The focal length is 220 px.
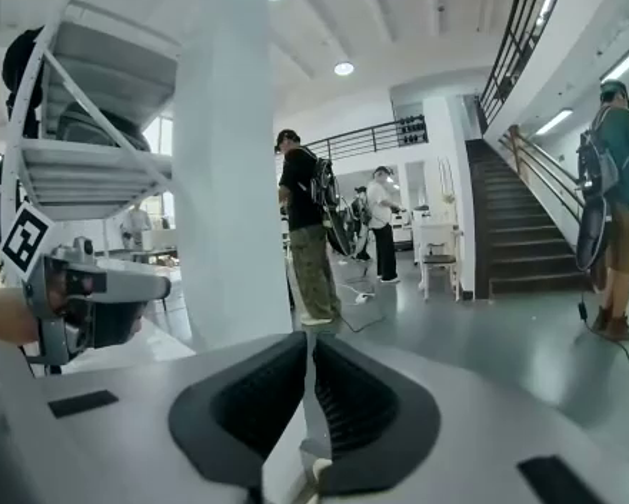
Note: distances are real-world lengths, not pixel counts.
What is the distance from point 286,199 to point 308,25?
6139mm

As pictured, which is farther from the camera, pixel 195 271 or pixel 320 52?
pixel 320 52

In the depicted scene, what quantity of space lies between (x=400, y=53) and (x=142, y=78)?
843.4 cm

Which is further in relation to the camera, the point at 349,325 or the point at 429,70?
the point at 429,70

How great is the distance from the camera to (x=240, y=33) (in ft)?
1.501

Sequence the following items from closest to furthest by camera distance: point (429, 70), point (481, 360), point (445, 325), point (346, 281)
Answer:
point (481, 360)
point (445, 325)
point (346, 281)
point (429, 70)

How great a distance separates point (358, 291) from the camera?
2.808 meters

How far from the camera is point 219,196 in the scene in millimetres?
492

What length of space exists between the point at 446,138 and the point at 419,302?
194.8 cm

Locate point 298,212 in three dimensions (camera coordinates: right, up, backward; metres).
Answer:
(-0.138, 0.327, -1.765)

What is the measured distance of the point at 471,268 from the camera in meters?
1.967

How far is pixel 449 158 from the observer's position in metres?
2.172

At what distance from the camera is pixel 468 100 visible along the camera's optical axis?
17.224 feet

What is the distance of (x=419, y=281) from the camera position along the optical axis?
293.6cm

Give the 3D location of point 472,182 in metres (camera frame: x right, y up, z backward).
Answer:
(1.622, 0.657, -1.813)

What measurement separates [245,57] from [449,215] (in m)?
2.741

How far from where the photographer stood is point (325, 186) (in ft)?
5.651
